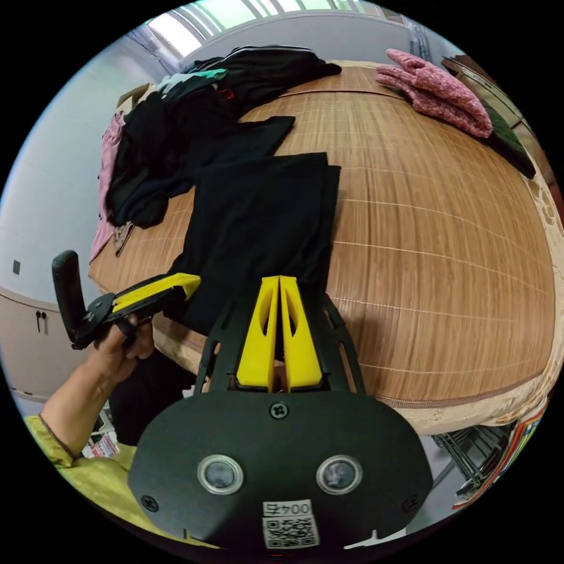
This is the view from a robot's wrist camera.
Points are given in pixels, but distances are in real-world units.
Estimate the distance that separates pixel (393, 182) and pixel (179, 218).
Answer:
About 0.464 metres apart.
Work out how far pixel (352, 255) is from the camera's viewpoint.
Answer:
Estimated at 0.205 metres.
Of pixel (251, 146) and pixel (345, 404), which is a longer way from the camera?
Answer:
Pixel (251, 146) is deeper.
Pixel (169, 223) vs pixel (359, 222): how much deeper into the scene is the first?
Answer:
Roughly 0.142 metres farther from the camera.
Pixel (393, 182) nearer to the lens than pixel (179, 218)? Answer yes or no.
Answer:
Yes.
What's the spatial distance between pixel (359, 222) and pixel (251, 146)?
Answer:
~0.310 metres
